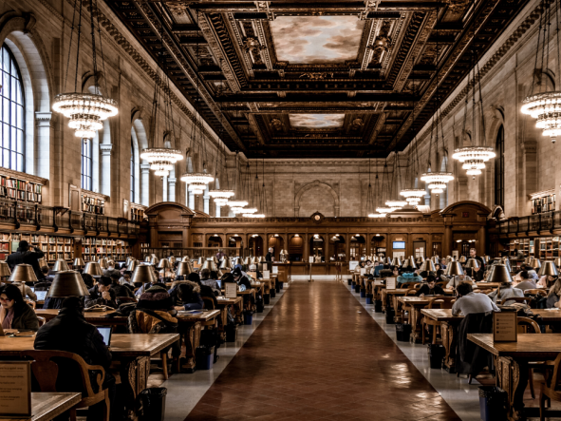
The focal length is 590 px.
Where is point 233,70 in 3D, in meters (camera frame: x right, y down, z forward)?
(-1.66, -5.02, 21.56)

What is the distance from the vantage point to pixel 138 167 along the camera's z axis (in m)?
28.4

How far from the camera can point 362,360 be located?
804 cm

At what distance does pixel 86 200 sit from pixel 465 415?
1818 centimetres

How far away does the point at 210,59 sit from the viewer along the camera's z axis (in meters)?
21.3

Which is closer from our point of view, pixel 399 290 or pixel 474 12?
pixel 399 290

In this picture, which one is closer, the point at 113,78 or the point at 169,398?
the point at 169,398

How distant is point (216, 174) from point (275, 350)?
31.7 m

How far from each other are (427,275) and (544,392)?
320 inches

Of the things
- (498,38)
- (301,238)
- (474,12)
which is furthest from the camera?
(301,238)

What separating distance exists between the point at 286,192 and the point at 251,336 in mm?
34826

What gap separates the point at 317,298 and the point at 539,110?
330 inches

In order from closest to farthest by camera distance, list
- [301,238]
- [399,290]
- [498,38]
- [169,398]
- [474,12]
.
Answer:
[169,398] → [399,290] → [474,12] → [498,38] → [301,238]

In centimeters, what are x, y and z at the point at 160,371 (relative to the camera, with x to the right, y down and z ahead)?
(-145, 195, 727)

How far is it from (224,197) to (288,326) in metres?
15.7

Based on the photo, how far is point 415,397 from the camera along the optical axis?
19.5 feet

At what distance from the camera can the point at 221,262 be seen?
631 inches

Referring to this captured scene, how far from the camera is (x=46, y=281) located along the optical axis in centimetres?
1065

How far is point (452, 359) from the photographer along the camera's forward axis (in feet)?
23.6

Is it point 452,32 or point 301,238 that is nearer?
point 452,32

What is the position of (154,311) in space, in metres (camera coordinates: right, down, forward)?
(-1.43, 1.14, 6.80)

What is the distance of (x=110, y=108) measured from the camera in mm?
12848

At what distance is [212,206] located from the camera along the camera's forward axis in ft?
145
